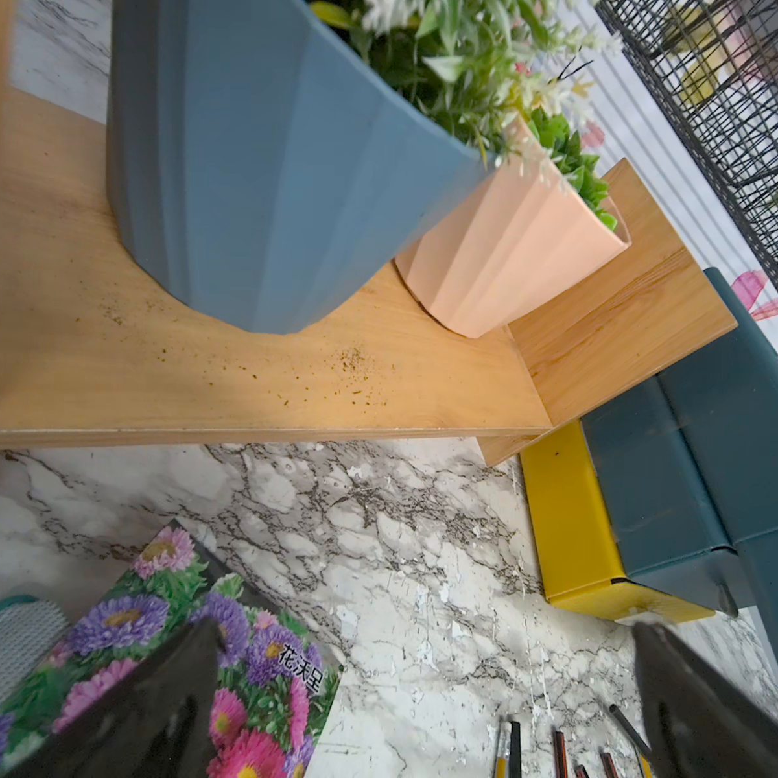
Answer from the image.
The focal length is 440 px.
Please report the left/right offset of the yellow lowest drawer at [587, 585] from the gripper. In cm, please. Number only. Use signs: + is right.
12.9

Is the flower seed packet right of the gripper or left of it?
left

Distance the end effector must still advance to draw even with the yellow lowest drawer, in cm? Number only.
18.1

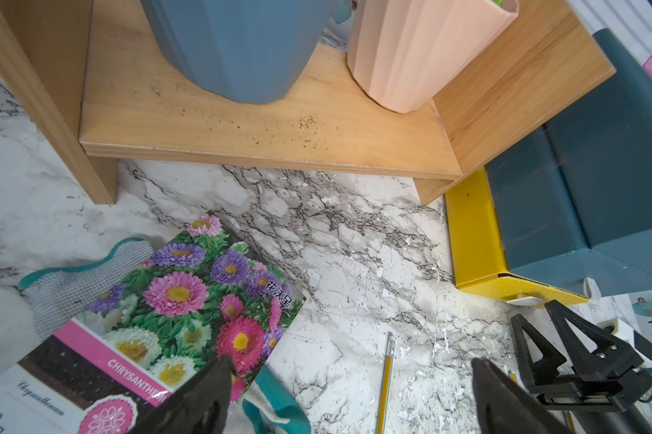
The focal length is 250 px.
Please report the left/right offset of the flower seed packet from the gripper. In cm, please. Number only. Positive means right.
-10.8

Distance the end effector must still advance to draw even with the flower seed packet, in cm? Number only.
8.0

